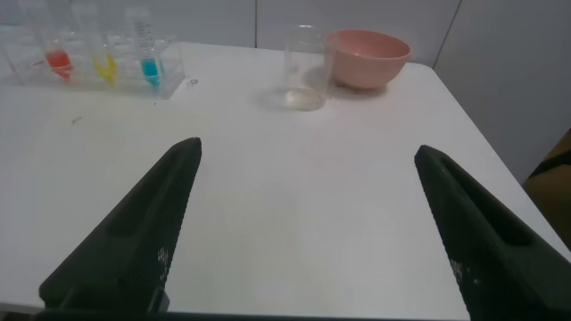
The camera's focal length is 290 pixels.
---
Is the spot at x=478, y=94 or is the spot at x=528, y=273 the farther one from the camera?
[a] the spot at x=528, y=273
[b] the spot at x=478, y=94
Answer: [b]
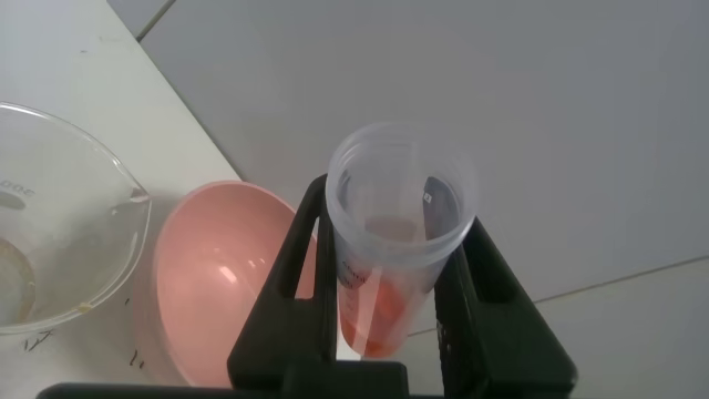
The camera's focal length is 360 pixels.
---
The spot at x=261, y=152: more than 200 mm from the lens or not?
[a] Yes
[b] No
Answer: [a]
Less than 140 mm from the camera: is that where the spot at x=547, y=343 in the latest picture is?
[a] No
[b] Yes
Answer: [b]
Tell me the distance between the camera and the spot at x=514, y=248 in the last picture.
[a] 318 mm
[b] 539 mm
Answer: [a]
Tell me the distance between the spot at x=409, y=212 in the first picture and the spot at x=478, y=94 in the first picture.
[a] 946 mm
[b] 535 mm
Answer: [b]
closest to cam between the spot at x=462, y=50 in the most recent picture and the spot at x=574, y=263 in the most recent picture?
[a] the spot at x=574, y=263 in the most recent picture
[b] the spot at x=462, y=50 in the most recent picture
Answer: [b]
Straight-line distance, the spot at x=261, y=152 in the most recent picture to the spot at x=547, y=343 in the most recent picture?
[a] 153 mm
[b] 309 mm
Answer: [b]
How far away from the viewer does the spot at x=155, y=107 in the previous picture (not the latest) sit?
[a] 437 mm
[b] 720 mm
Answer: [a]
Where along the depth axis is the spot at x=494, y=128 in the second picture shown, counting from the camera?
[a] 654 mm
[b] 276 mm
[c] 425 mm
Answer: [b]
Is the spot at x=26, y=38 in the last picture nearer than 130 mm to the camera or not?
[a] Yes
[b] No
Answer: [b]
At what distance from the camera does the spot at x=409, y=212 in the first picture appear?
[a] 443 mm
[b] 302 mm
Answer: [b]
